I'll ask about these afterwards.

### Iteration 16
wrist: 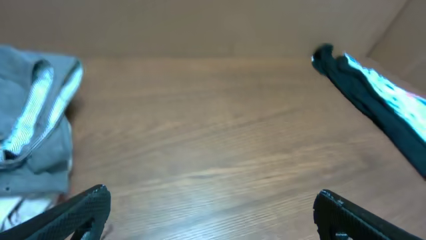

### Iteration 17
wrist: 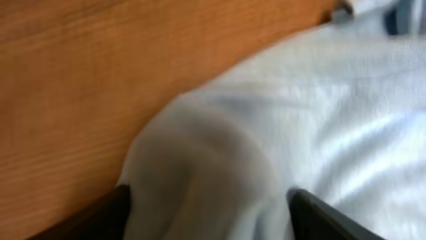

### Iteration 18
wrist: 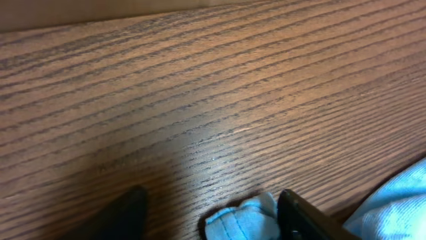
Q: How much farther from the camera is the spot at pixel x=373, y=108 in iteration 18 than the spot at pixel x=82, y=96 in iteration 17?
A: 35mm

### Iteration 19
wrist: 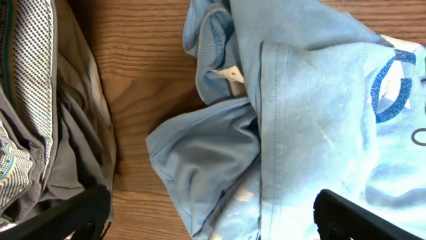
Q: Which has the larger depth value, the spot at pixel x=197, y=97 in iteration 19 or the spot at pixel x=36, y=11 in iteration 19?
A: the spot at pixel x=197, y=97 in iteration 19
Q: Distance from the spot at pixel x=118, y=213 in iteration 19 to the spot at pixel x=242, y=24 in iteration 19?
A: 239mm
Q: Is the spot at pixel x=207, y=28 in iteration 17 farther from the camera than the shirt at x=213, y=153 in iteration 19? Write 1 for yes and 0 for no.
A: 0
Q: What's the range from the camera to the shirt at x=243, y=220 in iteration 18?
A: 99mm
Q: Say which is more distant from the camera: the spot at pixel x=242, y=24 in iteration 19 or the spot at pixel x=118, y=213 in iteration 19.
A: the spot at pixel x=118, y=213 in iteration 19
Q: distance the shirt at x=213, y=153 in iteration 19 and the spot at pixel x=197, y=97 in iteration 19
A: 51mm
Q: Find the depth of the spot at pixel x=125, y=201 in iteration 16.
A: 306mm
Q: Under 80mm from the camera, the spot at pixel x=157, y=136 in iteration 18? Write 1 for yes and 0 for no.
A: 0
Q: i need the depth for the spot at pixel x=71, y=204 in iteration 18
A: 99mm
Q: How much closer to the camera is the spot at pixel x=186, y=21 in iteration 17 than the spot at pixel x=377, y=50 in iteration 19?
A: 40mm
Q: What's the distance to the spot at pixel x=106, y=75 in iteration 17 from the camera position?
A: 113mm
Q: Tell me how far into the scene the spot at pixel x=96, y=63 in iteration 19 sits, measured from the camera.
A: 192mm
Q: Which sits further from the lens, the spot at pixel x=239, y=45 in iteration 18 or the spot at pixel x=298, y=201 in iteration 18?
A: the spot at pixel x=239, y=45 in iteration 18
